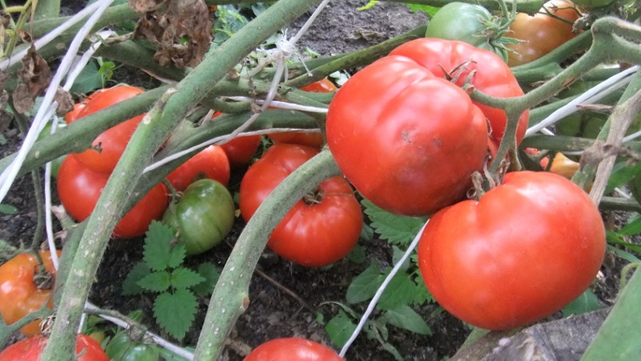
Relative to the camera, the unripe green tomato located at column 201, row 216 sits at a depth of 23.8in.
In this image, the depth of the serrated leaf located at column 393, row 225 is roughly 23.5in.
From the viewpoint of this photo, the small seedling leaf located at column 175, row 312 is 22.6in away.
